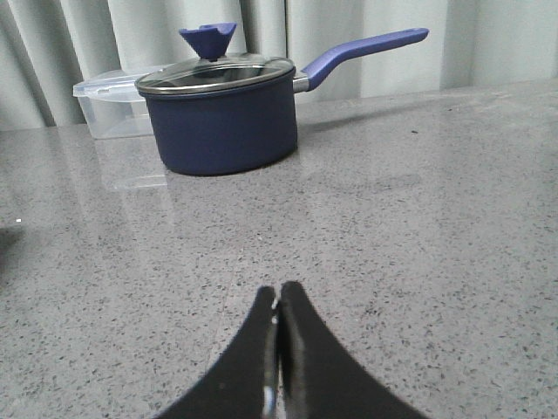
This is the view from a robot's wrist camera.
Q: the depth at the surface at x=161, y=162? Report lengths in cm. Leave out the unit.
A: 49.4
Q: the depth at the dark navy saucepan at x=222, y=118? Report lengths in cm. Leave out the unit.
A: 40.9
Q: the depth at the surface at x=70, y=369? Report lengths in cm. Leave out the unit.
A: 21.9
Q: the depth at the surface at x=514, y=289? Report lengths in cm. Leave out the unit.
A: 23.5
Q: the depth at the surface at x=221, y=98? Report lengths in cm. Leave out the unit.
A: 40.0
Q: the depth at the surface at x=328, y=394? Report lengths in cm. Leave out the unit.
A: 6.6
